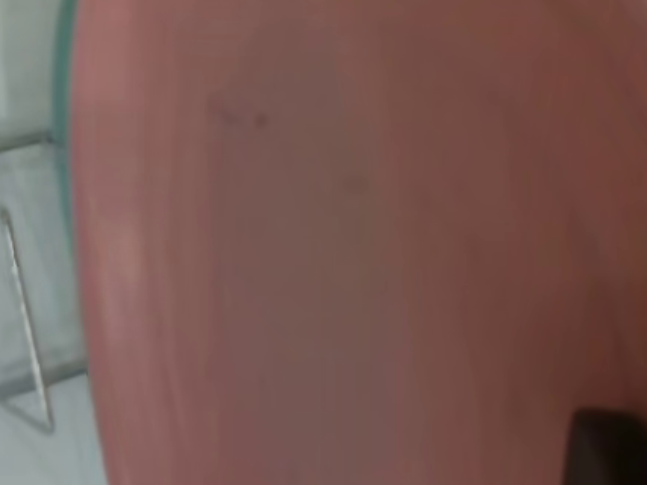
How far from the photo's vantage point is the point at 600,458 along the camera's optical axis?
0.364 feet

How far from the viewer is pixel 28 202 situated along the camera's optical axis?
0.333 meters

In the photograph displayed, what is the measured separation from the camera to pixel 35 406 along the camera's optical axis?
1.108ft

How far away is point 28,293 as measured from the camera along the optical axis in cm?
33.5

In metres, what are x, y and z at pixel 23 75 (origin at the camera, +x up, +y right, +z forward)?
(0.060, -0.108, 0.330)

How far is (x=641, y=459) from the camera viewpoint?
0.359 ft

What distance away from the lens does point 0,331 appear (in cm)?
33.0

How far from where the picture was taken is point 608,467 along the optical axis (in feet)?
0.354

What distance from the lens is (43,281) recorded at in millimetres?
337

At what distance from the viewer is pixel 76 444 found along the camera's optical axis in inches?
13.64
